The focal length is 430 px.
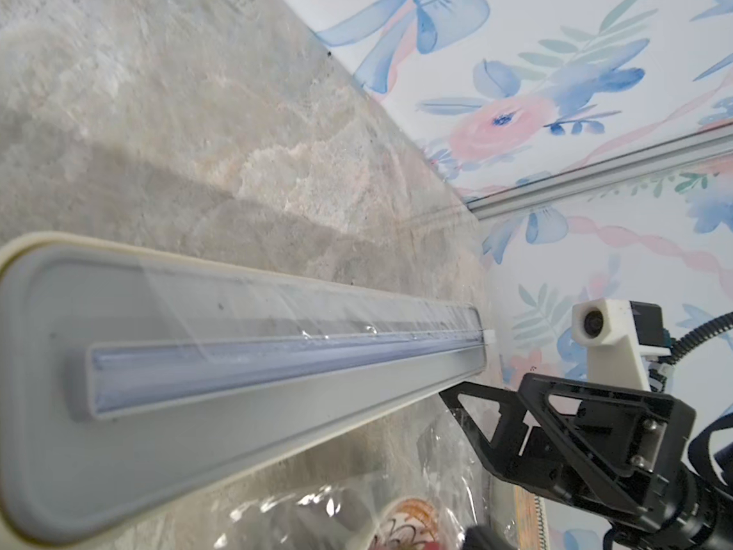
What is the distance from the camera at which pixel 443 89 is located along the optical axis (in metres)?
0.498

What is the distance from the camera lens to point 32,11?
12.5cm

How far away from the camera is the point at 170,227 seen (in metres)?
0.164

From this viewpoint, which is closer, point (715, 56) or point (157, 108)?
point (157, 108)

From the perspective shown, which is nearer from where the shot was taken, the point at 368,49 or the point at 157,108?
the point at 157,108

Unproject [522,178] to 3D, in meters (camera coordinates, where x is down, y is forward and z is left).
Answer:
(-0.146, 0.791, -0.240)

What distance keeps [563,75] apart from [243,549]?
53.6 cm

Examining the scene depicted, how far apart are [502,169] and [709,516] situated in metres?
0.519

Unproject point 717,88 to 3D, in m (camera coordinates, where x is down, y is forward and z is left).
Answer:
(-0.204, 0.628, -0.398)

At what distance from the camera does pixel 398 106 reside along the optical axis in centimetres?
50.6

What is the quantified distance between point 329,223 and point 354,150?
8.6cm

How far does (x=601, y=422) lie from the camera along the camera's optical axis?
285 mm

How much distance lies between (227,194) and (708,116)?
28.50 inches

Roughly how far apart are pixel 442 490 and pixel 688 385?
1.648 feet

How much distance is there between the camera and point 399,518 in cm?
23.0

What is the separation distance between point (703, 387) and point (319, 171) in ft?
2.254

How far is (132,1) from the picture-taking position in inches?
6.58

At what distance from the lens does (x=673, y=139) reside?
0.748 metres

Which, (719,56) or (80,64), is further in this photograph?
(719,56)

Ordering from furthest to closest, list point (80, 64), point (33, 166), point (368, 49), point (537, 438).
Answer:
point (368, 49) → point (537, 438) → point (80, 64) → point (33, 166)

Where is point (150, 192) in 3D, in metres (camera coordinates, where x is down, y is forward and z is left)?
(-0.031, 0.158, 0.086)

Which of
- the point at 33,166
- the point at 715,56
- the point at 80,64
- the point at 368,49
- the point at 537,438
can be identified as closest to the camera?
the point at 33,166

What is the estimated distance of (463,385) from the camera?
36.3 cm
